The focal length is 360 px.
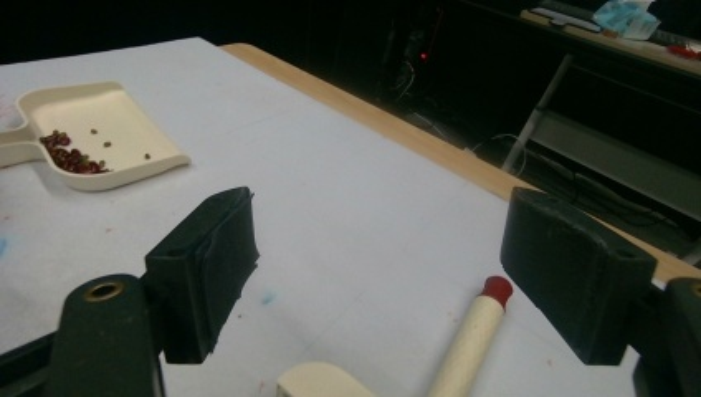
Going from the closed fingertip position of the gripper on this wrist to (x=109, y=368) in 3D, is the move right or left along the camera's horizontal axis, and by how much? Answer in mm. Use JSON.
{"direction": "left", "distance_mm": 40}

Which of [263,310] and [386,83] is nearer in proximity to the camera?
[263,310]

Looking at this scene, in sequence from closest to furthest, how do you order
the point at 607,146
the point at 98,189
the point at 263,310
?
the point at 263,310 < the point at 98,189 < the point at 607,146

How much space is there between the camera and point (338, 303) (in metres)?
0.264

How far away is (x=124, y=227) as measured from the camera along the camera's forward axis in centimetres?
28.3

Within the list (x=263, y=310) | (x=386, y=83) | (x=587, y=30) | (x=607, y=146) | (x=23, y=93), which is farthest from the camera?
(x=386, y=83)

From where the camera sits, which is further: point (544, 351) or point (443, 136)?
point (443, 136)

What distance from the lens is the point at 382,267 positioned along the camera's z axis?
11.75 inches

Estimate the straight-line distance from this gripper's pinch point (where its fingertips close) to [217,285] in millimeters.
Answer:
54

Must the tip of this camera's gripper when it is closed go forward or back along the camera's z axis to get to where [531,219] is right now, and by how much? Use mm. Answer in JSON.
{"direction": "back", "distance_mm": 26}

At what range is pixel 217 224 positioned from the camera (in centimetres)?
7.6

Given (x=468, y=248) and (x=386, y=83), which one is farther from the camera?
(x=386, y=83)

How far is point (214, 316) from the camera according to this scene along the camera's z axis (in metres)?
0.072

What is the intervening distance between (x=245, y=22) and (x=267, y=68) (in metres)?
0.997

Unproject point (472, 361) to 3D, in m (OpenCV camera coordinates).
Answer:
(0.077, 0.104, 0.227)

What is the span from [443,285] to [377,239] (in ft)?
0.225

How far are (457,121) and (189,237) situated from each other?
75.84 inches

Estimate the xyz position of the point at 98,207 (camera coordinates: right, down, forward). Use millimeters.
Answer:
(-207, 8, 293)

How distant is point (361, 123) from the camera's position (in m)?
0.518

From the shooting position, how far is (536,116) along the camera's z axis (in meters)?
1.458

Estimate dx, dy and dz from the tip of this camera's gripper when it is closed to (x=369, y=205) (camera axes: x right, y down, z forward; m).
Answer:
(0.010, 0.001, 0.242)

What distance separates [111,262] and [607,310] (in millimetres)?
292

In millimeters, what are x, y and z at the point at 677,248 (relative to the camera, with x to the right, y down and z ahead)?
(1385, 215, 1511)

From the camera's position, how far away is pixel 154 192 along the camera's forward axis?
318mm

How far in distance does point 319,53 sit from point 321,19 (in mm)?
144

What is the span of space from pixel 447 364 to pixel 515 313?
94mm

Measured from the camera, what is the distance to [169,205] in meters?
0.309
